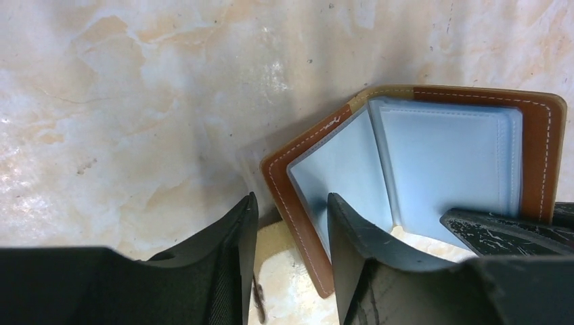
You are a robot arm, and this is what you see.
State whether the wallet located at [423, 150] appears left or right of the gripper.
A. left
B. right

B.

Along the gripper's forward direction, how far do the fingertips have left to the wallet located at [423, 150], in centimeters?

1.7 cm

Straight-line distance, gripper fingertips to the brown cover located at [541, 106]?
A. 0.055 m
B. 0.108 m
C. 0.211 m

B.

